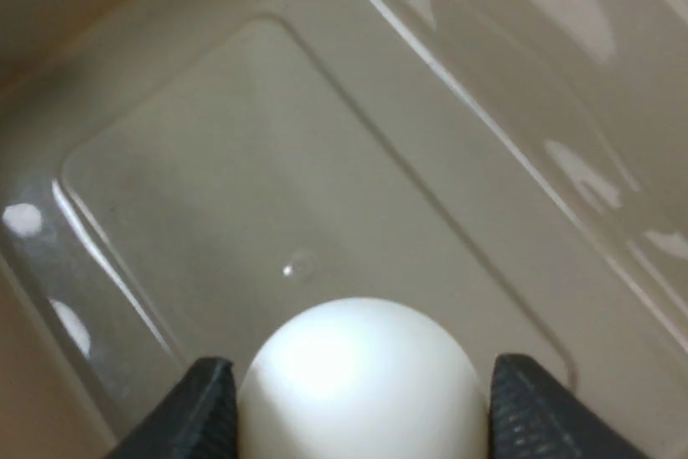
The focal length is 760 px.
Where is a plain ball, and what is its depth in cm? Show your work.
Position in the image: (364, 410)
Endpoints: (239, 401), (485, 401)
Apparent size = 485 - 239 = 246 px
Real size ~ 3.6 cm
Depth = focal length * real size / apparent size = 760 * 3.6 / 246 = 11.1 cm
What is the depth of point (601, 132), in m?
0.221
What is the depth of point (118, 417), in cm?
25.0
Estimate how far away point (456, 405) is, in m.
0.105
